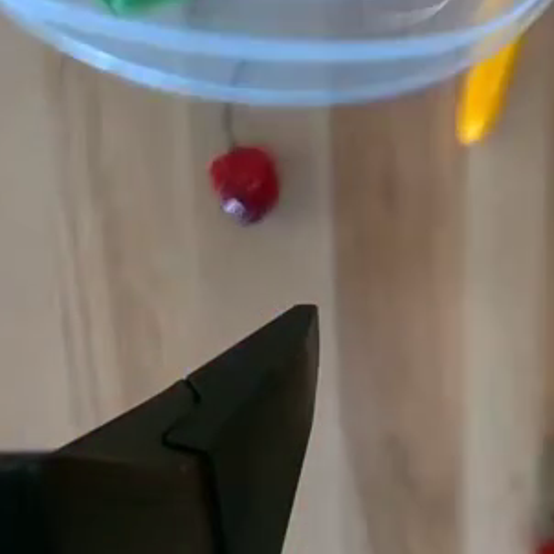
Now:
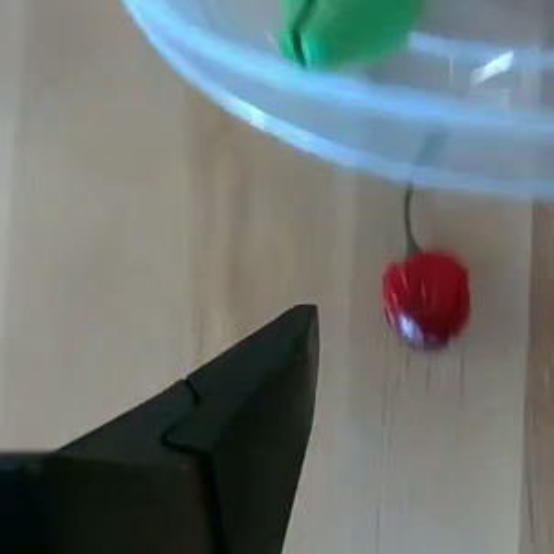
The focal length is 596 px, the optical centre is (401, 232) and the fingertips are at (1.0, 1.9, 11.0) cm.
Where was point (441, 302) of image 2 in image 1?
[256, 185]
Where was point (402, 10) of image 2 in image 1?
out of view
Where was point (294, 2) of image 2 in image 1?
out of view
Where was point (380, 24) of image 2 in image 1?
out of view
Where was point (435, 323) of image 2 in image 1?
[255, 203]
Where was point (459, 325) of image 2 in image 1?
[273, 202]
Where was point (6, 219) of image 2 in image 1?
out of view
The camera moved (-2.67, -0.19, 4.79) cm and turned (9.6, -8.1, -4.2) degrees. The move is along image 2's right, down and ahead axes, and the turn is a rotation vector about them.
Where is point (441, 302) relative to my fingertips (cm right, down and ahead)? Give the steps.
Same point in image 1: (256, 185)
Lens distortion: small
Without the rotation = (256, 185) rotated by (-9.6, 8.1, 4.2) degrees = (343, 278)
Shift in x = 343 - 441 = -98 px
Pixels from centre = 343 - 401 = -58 px
Depth = (focal length · move right - pixels from centre · move ahead) / shift = (596 · (-2.67) - (-58) · 4.79) / (-98) = (-1591.32 - (-277.82)) / (-98) = -1313.5 / (-98) = 13.4 cm
Right of the camera = (x - centre x) · depth / focal length = (441 - 401) · 13.4 / 596 = 0.9 cm
Down from the camera = (y - centre y) · depth / focal length = (302 - 232) · 13.4 / 596 = 1.6 cm
From the fingertips = (right, down, depth) - fingertips = (0.9, 1.6, 13.4) - (1.0, 1.9, 11.0) = (-0.1, -0.3, 2.4) cm
Would the fingertips close on that exact spot? no
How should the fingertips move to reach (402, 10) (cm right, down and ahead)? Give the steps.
Same point in image 1: out of view, so can't triangulate
Depth ≈ 12.4 cm
Right of the camera = (x - centre x) · depth / focal length = (402 - 401) · 12.4 / 596 = 0.0 cm
Down from the camera = (y - centre y) · depth / focal length = (10 - 232) · 12.4 / 596 = -4.6 cm
From the fingertips = (right, down, depth) - fingertips = (0.0, -4.6, 12.4) - (1.0, 1.9, 11.0) = (-1.0, -6.5, 1.4) cm
Would the fingertips close on that exact spot? no
